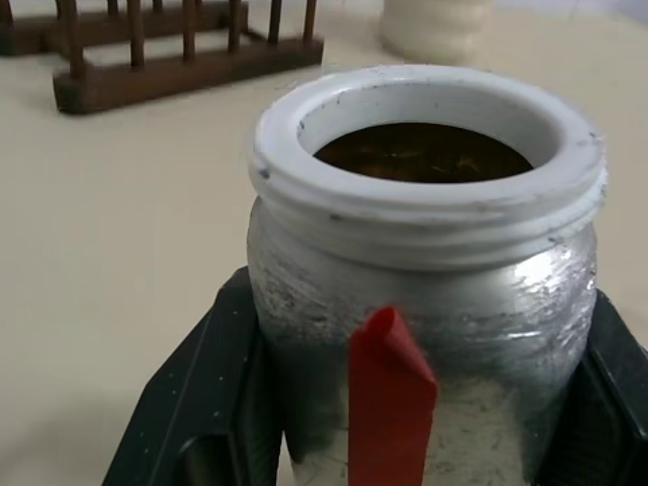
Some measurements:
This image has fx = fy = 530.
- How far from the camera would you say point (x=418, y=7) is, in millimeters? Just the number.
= 423
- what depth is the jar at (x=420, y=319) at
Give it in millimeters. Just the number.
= 57
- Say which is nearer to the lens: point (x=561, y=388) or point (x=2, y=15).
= point (x=561, y=388)
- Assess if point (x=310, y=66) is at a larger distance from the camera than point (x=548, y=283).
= Yes.
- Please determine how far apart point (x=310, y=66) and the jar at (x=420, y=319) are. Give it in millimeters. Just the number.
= 350
